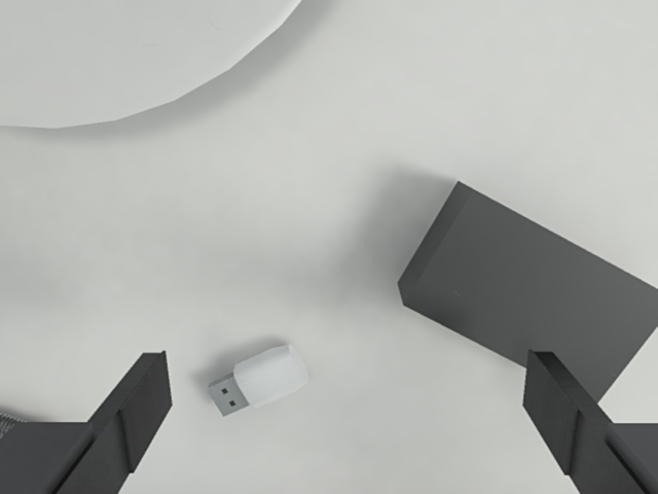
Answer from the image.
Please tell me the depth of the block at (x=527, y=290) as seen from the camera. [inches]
approx. 5.4 in
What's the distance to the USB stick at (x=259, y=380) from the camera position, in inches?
approx. 6.3 in
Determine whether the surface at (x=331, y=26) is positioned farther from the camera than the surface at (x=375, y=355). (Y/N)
N
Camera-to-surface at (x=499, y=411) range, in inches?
approx. 6.7 in
